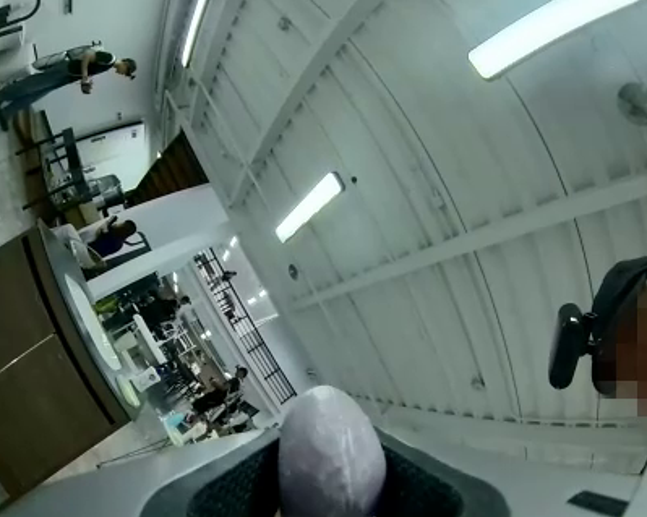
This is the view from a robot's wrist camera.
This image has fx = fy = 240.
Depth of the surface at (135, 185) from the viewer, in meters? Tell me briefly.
Close to 4.75 meters.
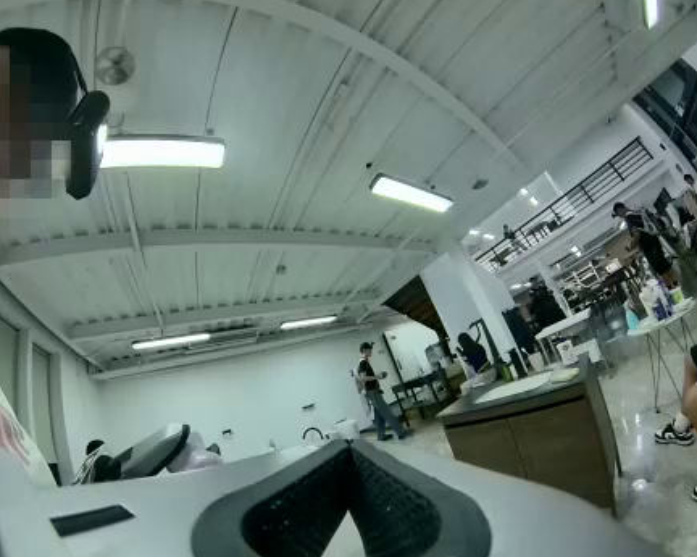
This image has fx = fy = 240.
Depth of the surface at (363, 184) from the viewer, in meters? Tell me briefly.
Close to 2.51 meters.
